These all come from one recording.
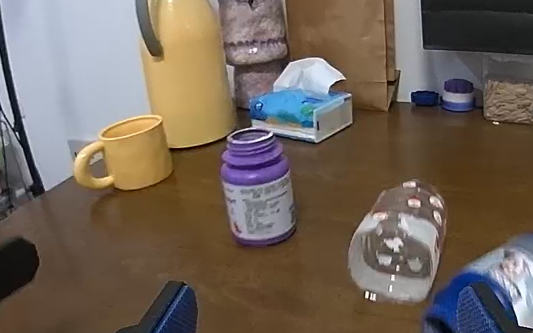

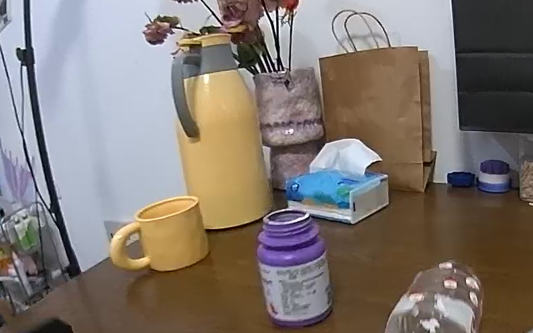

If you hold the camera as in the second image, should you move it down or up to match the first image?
down
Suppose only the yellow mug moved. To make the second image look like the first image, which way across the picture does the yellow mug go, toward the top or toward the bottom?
toward the top
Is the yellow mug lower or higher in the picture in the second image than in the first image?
lower
